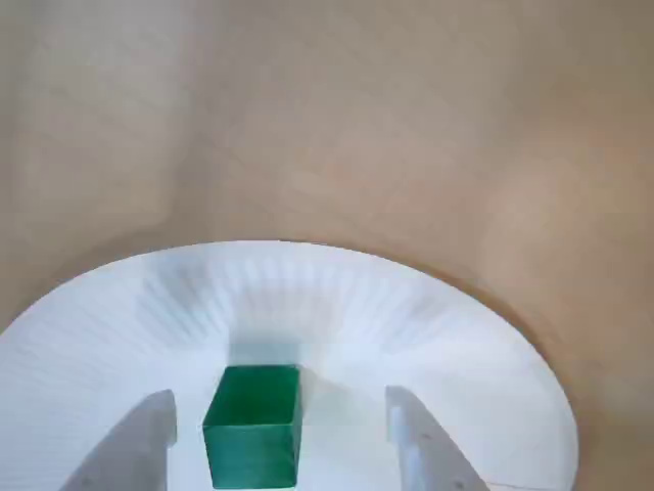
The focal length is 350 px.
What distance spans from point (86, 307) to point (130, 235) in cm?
2.2

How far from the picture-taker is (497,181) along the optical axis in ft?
0.277

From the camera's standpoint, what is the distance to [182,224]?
8.7 cm

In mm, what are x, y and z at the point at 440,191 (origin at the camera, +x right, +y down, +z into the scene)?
(34, -18, 85)

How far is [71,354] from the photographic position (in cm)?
9.7

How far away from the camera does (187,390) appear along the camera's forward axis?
0.347 feet

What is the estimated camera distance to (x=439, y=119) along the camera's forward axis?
0.079m

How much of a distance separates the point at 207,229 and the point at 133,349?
0.135 ft

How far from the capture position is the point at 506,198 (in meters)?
0.086

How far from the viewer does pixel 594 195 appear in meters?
0.086

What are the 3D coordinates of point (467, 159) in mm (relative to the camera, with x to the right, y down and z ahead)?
(39, -25, 82)

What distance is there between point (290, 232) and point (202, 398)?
0.192 feet

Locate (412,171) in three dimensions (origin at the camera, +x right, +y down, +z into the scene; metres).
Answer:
(0.027, -0.023, 0.083)

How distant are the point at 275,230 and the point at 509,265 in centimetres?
6.2

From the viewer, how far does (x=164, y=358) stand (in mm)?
100

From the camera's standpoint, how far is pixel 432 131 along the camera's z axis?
80 millimetres

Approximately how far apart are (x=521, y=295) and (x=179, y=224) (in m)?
0.092
